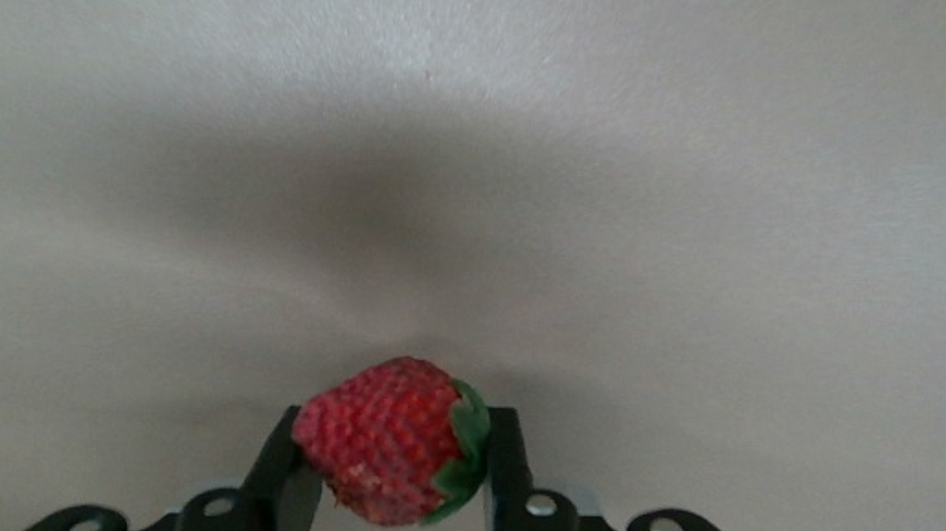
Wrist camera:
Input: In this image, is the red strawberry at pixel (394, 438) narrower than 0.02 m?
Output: No.
